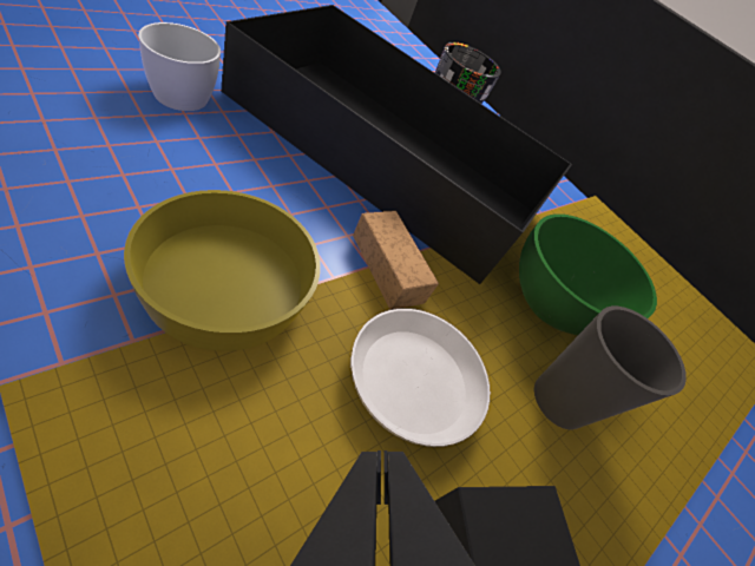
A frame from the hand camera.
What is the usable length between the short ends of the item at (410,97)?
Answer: 12.8 in
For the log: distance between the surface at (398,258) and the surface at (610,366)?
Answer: 6.4 in
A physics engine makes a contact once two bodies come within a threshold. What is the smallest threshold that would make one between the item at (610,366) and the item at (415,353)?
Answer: 1.9 in
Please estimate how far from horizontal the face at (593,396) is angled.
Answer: 83°
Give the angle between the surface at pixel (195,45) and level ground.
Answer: 86°
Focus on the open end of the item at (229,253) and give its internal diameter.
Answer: 4.5 in
